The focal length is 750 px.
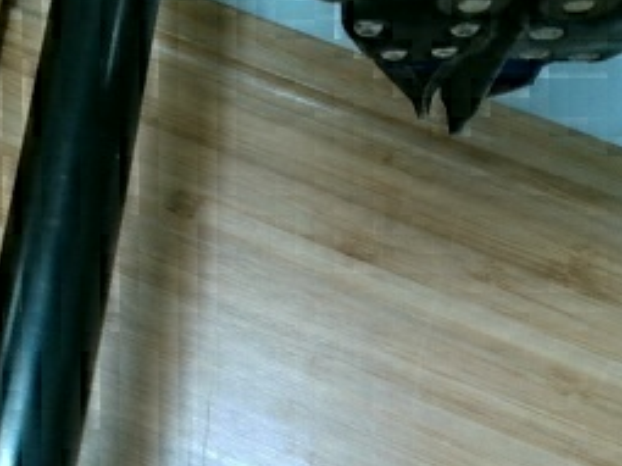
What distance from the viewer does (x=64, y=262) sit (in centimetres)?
14.8

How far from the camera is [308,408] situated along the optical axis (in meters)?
0.211

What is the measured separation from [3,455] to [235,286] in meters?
0.090

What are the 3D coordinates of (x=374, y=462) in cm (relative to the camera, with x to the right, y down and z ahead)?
(1.8, 6.4, 20.9)

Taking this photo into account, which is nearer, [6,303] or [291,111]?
[6,303]

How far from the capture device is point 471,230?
222mm

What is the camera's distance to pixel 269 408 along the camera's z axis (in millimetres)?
211

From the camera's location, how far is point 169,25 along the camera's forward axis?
233 millimetres

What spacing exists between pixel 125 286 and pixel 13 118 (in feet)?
0.199

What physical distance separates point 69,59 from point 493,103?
0.424ft

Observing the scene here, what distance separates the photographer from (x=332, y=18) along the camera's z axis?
0.772ft

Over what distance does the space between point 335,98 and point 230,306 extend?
0.070 meters

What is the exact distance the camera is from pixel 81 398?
148 millimetres

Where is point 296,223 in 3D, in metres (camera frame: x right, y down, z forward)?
(-0.004, -0.003, 0.222)

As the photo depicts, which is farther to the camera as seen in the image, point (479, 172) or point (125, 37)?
point (479, 172)

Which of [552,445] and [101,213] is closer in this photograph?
[101,213]

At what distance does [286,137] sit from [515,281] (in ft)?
0.261

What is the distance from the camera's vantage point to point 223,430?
21.0 cm

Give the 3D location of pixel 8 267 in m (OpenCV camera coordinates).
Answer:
(-0.060, 0.007, 0.148)

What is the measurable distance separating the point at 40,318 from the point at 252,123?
0.102 m

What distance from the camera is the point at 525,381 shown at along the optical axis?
213mm
